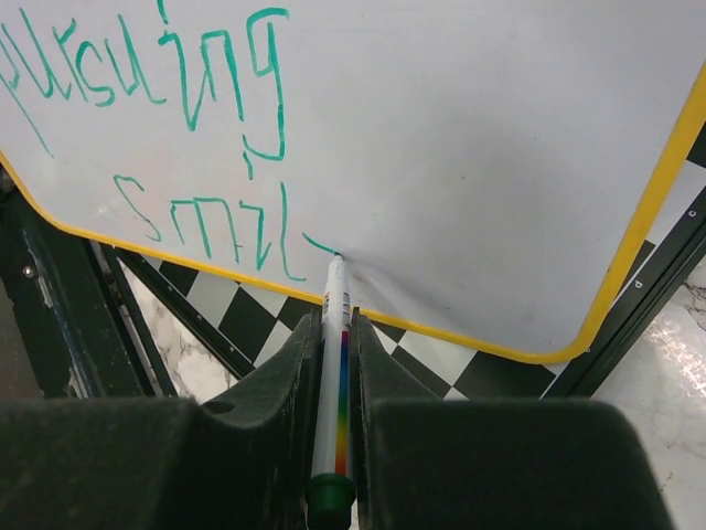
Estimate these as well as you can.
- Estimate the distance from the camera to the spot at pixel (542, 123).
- 13.2 centimeters
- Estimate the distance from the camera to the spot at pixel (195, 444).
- 3.7 centimeters
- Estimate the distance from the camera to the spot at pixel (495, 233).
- 16.2 centimeters
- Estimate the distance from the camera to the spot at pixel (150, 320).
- 35.0 centimeters
